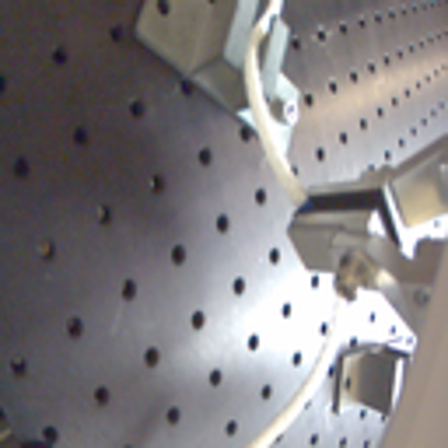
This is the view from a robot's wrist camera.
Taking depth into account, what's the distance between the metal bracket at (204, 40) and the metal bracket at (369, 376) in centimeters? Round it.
Roughly 19 cm in a straight line.

